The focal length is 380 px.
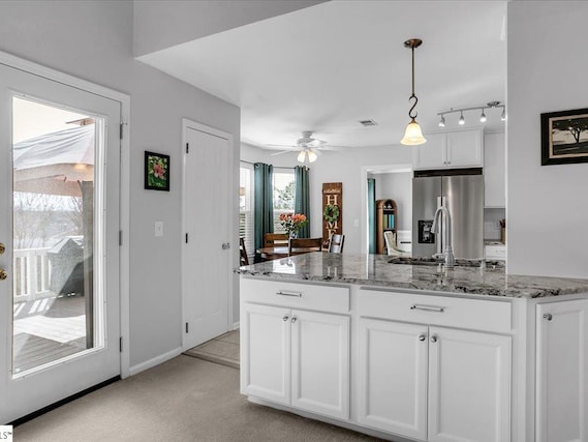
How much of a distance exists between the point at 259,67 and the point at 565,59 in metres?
2.05

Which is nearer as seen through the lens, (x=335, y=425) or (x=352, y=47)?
(x=335, y=425)

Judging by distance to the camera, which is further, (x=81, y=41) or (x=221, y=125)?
(x=221, y=125)

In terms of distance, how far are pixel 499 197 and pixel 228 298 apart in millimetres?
3763

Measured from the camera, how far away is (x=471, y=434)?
1786 mm

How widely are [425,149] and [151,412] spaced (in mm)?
4629

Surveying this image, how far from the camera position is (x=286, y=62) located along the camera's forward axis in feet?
9.75

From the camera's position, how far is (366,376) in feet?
6.59

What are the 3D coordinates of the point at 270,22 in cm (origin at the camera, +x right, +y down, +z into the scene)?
(-15, -123, 235)

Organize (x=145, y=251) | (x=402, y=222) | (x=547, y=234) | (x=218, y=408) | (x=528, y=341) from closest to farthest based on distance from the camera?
1. (x=528, y=341)
2. (x=547, y=234)
3. (x=218, y=408)
4. (x=145, y=251)
5. (x=402, y=222)

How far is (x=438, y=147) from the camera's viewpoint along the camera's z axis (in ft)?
17.3

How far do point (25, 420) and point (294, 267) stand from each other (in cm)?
180

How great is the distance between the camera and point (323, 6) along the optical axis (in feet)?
7.11

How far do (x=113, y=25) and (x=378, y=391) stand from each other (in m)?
2.99

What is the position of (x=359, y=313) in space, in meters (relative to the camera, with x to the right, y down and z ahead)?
(0.35, 0.49, 2.03)

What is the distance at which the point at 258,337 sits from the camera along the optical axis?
2.31m

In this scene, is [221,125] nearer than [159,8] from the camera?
No

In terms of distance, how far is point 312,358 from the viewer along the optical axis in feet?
7.05

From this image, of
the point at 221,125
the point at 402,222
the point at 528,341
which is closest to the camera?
the point at 528,341

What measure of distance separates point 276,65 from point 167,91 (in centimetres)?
96

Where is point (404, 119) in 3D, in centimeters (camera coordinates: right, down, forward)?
(135, -124, 466)

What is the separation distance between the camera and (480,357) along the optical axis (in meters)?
1.76

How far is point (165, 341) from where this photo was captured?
3.23 m
